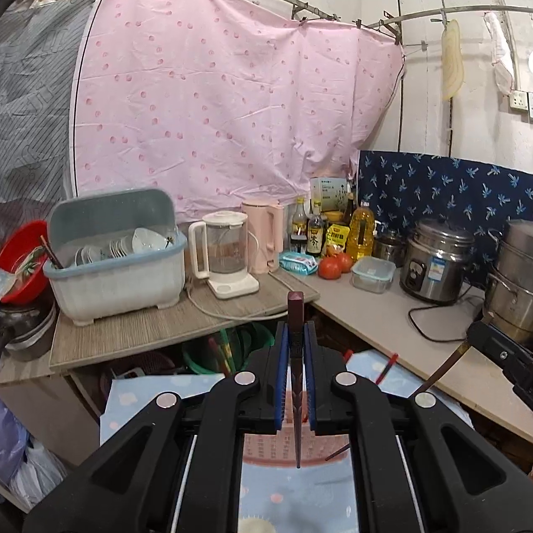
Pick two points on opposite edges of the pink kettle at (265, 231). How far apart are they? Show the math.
Actual size: about 25.1 cm
Endpoints: (262, 200), (269, 271)
Apparent size = sqrt((269 - 262)^2 + (271 - 200)^2) = 71 px
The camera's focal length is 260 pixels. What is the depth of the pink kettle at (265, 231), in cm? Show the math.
Distance = focal length * actual size / apparent size = 260 * 25.1 / 71 = 91.9 cm
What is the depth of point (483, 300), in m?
0.85
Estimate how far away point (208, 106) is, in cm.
72.9
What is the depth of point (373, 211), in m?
1.31
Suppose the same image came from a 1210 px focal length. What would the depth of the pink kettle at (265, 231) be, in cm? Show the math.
Distance = focal length * actual size / apparent size = 1210 * 25.1 / 71 = 427.8 cm
